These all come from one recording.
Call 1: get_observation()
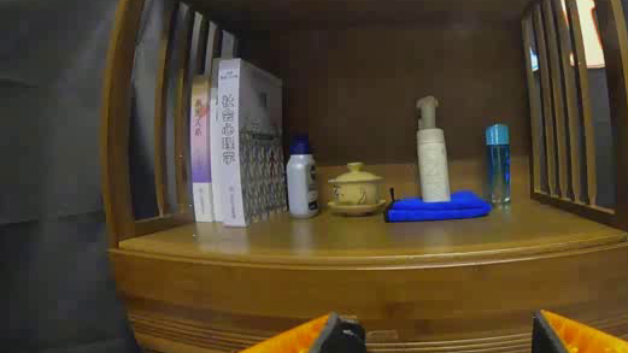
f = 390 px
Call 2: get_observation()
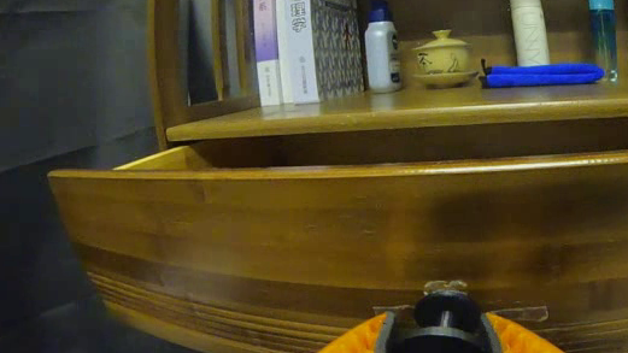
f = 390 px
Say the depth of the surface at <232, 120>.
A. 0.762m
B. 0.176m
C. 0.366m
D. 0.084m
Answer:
C
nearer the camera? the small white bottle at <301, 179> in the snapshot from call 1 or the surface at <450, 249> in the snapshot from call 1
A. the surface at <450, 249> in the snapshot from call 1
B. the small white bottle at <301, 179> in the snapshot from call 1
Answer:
A
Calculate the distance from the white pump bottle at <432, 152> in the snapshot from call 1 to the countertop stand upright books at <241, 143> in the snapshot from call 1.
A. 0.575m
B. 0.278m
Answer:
B
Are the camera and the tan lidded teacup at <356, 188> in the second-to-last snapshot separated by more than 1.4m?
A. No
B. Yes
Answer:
A
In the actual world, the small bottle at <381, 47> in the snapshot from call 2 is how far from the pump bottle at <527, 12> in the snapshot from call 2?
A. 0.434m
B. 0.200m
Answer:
B
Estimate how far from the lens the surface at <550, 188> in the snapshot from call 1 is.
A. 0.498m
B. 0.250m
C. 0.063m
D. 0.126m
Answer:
A
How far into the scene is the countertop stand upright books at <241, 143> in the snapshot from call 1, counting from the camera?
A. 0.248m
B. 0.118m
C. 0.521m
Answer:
C
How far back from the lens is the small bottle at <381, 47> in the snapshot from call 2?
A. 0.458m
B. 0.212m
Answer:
A
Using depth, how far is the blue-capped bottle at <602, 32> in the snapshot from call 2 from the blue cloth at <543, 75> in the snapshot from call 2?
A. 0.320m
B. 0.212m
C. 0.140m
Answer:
C
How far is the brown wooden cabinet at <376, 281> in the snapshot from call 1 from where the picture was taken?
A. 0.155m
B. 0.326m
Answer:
B
